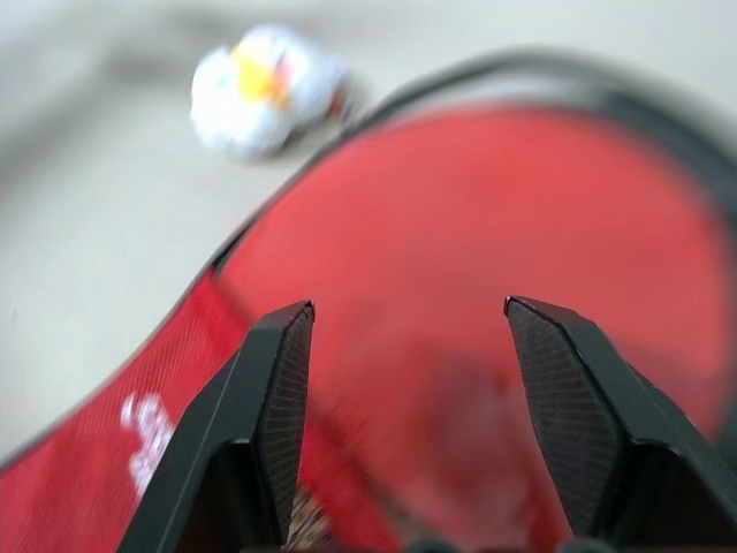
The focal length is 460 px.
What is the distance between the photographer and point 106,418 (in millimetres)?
143

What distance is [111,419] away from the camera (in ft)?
0.467

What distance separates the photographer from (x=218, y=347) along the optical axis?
144mm

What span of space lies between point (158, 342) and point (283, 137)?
115mm

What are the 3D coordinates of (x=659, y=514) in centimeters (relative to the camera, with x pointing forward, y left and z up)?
(6.1, -4.0, -3.2)

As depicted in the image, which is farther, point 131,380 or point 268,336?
point 131,380

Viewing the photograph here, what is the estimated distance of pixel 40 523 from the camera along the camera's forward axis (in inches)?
5.13

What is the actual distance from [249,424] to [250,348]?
0.015 m

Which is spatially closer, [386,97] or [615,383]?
[615,383]

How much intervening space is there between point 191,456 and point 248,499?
1.1 centimetres

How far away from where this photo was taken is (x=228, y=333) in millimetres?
145

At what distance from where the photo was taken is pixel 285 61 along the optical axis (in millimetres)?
207

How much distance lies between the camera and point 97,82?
0.299 meters

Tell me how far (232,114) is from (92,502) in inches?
6.50

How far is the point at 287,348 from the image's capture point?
76 millimetres

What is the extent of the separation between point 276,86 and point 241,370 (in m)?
0.169

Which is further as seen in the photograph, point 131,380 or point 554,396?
point 131,380

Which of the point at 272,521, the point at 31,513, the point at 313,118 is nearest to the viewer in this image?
the point at 272,521

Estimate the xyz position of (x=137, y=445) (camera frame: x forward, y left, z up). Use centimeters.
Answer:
(13.6, 6.8, -5.1)

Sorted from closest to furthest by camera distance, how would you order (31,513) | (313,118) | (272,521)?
(272,521) < (31,513) < (313,118)

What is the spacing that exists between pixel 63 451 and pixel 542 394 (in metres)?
0.143

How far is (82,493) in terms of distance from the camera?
5.20 inches

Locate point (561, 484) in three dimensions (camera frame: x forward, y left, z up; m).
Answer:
(0.077, -0.034, -0.036)
